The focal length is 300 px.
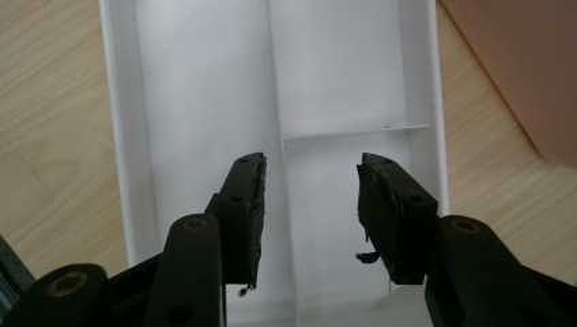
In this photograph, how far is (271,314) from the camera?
172mm

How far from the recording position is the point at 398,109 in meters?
0.170

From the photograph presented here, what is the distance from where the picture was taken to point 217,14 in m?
0.163

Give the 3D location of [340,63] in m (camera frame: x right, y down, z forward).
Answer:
(0.030, -0.057, 0.167)

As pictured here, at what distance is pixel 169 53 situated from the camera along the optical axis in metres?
0.163

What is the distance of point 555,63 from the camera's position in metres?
0.129

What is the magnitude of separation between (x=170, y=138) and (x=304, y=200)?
83mm

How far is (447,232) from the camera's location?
0.225 feet

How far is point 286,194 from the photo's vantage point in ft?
0.534

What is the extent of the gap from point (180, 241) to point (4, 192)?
6.47 inches

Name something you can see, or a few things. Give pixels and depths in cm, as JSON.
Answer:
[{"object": "white tray", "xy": [204, 102], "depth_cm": 16.5}]

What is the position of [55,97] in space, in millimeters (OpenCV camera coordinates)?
(-129, -37, 161)

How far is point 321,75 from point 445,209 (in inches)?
3.79

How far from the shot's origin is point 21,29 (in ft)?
0.522

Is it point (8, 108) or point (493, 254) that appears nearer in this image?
point (493, 254)

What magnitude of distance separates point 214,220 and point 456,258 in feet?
0.181

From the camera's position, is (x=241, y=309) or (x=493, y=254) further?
(x=241, y=309)
